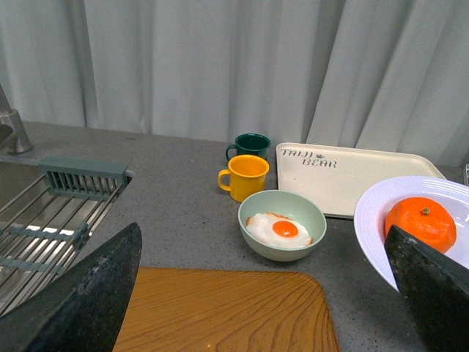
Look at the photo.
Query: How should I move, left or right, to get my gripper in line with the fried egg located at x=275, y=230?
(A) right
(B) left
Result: (A)
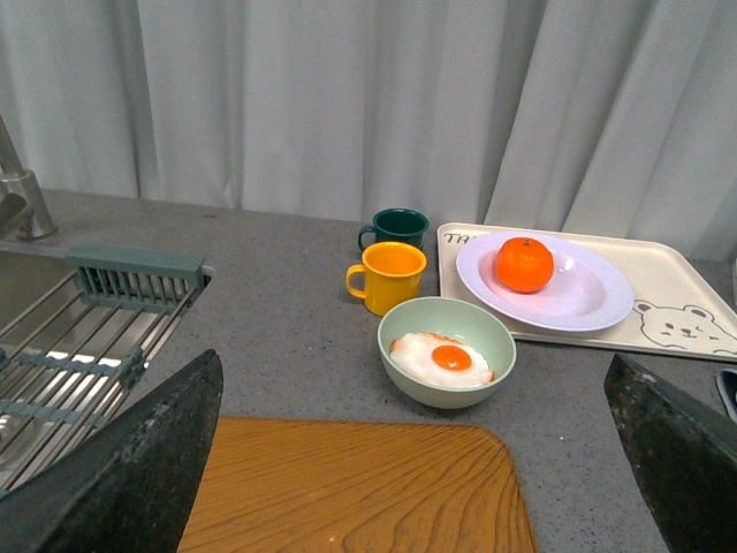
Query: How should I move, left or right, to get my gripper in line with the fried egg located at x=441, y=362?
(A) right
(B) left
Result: (A)
